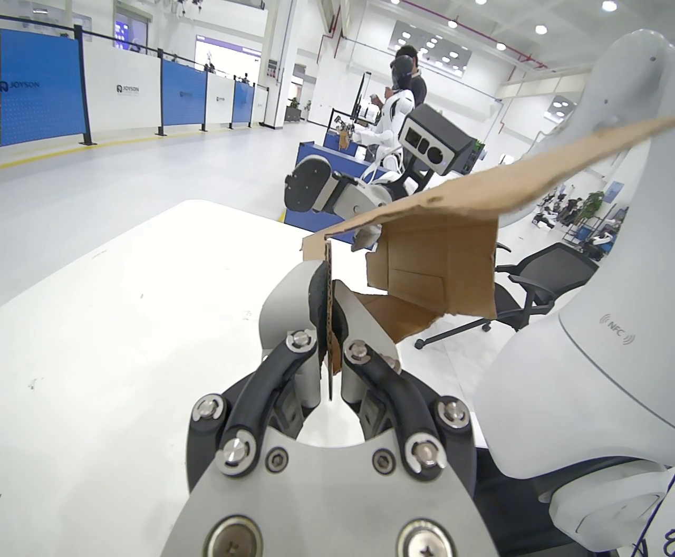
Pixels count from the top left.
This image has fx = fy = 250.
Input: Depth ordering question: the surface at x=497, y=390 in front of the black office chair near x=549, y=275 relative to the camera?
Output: Yes
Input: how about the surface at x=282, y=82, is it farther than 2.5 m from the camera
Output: Yes
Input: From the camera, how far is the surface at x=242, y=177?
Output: 3.33 m
